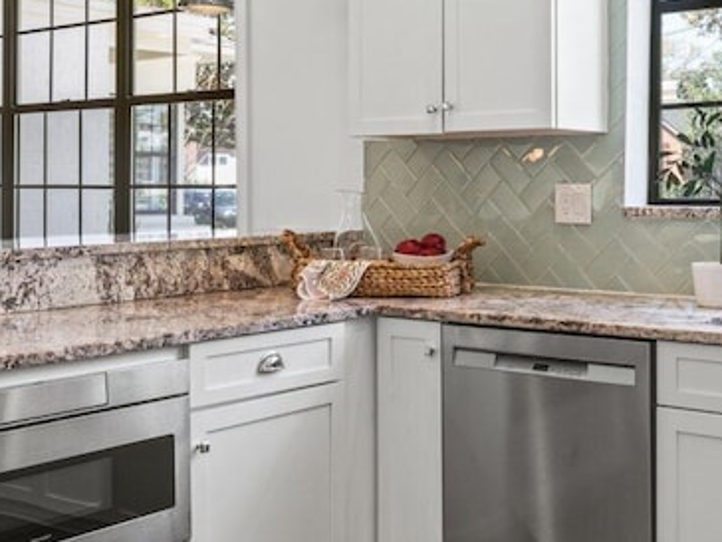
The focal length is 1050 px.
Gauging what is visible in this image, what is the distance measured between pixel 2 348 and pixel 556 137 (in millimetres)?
1754

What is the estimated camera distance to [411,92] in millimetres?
3095

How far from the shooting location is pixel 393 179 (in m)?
3.55

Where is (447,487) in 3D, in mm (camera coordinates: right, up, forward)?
(225, -560, 2738)

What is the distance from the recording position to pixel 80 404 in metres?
2.13

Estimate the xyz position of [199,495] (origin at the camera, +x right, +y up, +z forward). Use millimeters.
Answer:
(-360, -501, 2406)

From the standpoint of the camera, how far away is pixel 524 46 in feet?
9.35

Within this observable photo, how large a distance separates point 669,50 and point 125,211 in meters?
2.77

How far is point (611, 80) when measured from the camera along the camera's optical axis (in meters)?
3.03

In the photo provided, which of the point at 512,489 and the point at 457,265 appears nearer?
the point at 512,489

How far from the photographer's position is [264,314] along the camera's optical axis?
2648 millimetres

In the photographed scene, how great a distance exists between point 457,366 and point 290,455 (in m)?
0.48

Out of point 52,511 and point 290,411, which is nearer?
point 52,511

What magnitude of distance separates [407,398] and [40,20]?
140 inches

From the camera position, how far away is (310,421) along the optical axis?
2.70m

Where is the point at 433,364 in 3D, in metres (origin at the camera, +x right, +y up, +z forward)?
(0.19, -0.24, 2.77)

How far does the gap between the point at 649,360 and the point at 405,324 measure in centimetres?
71

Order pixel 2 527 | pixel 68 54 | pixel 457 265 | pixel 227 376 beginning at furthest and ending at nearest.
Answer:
1. pixel 68 54
2. pixel 457 265
3. pixel 227 376
4. pixel 2 527

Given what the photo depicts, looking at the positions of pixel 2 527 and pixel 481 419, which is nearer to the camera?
pixel 2 527

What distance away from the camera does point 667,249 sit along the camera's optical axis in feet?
9.67

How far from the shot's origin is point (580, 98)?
9.55 ft

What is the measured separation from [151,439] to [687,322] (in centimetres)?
123

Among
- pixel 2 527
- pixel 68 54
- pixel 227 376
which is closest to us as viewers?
pixel 2 527
